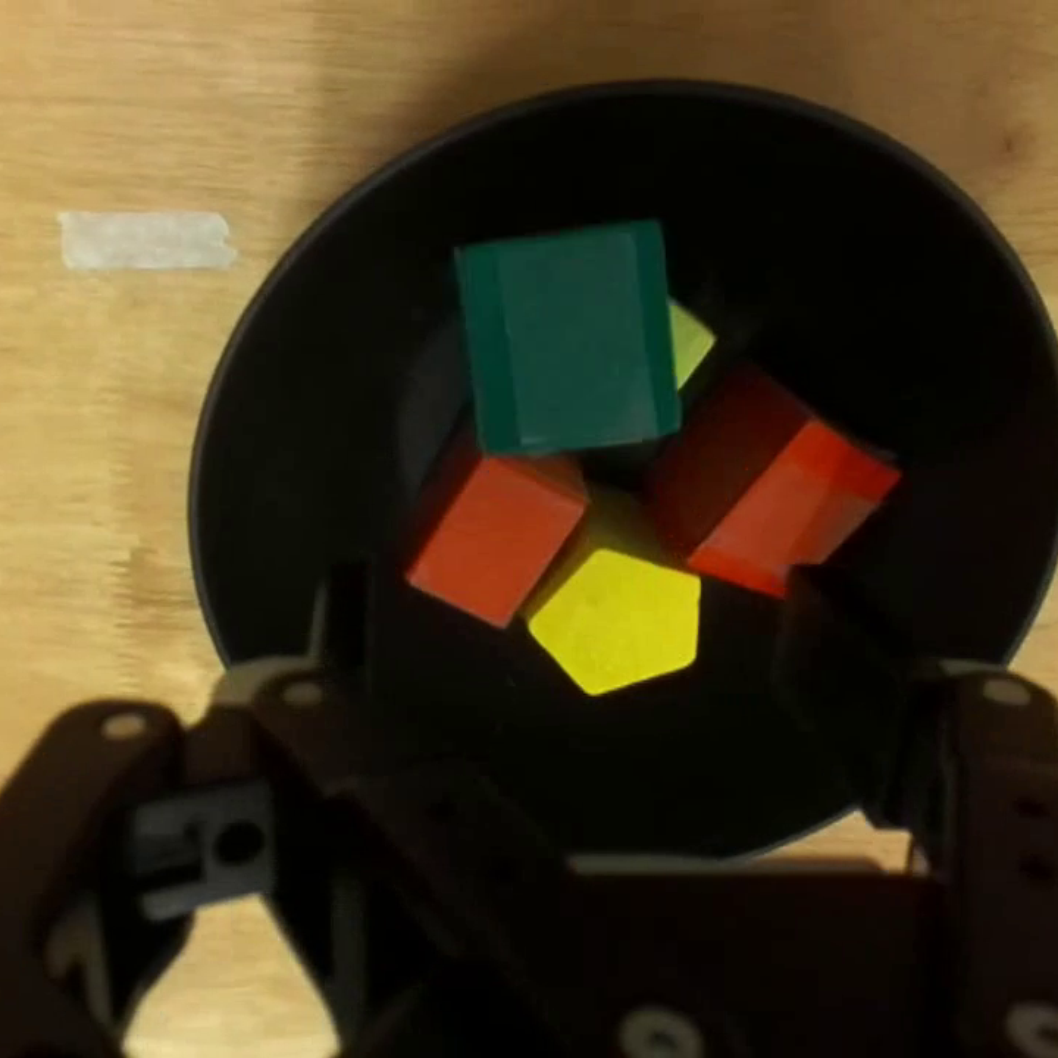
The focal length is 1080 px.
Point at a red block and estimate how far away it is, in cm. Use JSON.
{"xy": [764, 487], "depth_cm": 22.9}
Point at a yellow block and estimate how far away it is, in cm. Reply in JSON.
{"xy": [613, 607], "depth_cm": 24.3}
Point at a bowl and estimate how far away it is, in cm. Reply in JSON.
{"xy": [848, 274], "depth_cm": 22.4}
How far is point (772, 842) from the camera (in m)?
0.241
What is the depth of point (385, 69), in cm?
23.8
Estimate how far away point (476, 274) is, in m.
0.211
